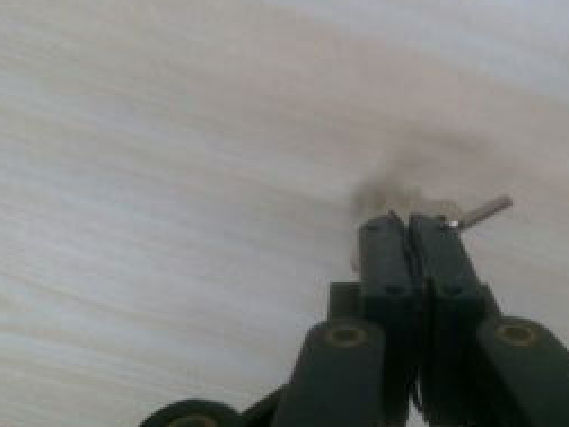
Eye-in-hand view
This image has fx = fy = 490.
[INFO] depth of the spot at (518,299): 6.7 in
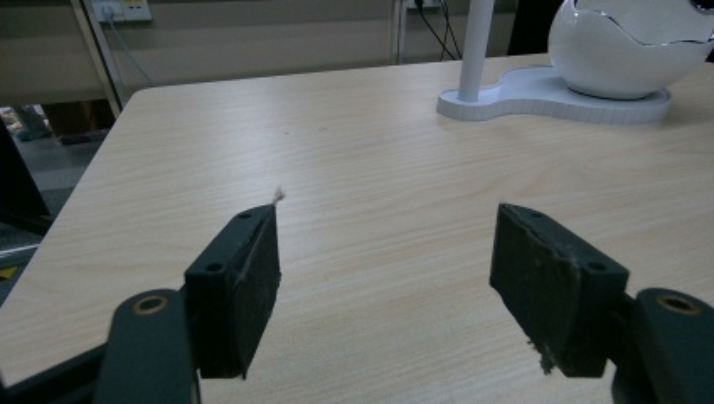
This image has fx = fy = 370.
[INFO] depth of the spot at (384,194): 9.5 in
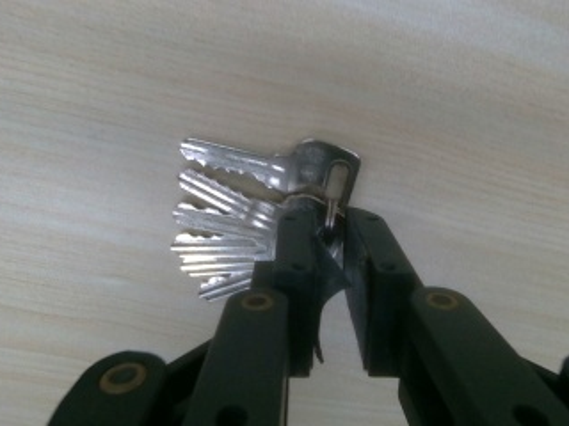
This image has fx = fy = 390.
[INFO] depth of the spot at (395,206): 5.0 in
